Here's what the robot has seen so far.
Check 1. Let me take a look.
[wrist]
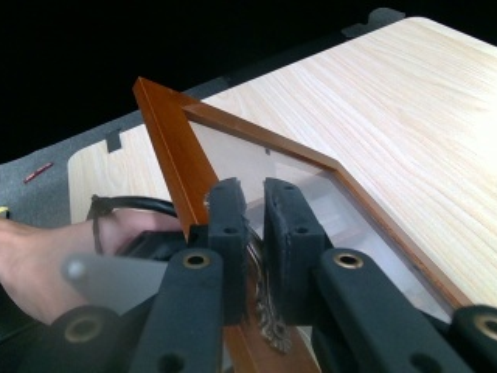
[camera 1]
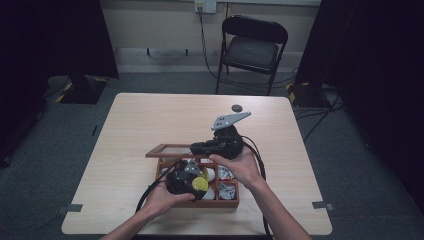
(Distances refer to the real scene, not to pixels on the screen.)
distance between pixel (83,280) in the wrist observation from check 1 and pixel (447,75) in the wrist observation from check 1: 0.501 m
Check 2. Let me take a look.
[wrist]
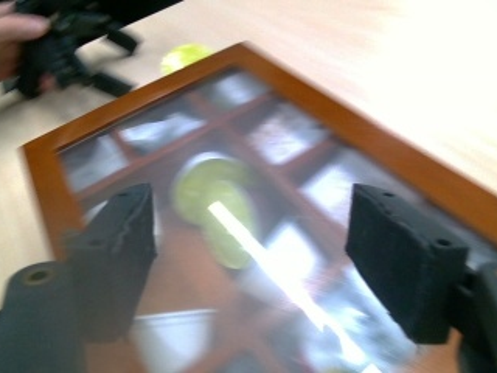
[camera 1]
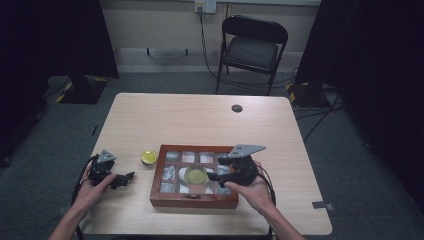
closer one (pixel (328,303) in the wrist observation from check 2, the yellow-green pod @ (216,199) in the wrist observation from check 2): pixel (328,303) in the wrist observation from check 2
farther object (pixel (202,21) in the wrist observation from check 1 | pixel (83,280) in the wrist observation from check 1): pixel (202,21) in the wrist observation from check 1
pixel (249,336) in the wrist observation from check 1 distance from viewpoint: 0.086 m
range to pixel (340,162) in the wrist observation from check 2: 0.210 m
